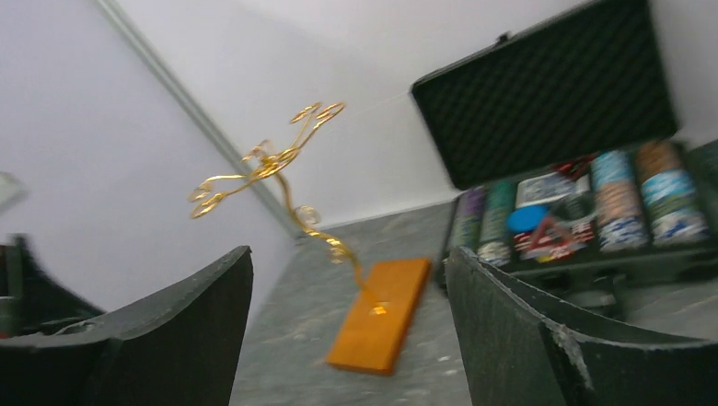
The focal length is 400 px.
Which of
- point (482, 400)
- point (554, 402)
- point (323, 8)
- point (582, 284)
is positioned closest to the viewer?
point (554, 402)

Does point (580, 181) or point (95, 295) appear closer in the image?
point (580, 181)

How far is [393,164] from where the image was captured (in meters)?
0.846

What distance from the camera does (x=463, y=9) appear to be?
60.7cm

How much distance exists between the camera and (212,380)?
0.105 m

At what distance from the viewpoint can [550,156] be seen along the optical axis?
633 millimetres

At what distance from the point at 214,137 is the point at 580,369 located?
1011 millimetres

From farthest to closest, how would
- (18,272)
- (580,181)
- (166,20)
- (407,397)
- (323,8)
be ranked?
(166,20)
(323,8)
(580,181)
(407,397)
(18,272)

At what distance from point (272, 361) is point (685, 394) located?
29.17 inches

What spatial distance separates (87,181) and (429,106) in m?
0.665

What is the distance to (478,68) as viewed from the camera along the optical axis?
2.008 ft

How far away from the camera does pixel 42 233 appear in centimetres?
69.2

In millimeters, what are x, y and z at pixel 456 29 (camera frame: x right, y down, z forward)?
(152, -272, 628)

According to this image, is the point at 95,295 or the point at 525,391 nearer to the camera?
the point at 525,391

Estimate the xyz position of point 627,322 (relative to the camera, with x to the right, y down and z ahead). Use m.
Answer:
(0.300, 0.134, 0.443)

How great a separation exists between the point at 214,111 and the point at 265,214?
300 millimetres

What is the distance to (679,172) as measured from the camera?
0.497 m

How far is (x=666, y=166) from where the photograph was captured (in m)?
0.509

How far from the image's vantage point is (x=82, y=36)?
79.8cm

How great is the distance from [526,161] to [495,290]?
2.004ft

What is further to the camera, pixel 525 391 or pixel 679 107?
pixel 679 107

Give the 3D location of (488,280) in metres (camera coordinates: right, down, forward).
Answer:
(0.034, 0.021, 0.106)

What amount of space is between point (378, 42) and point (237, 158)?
19.55 inches
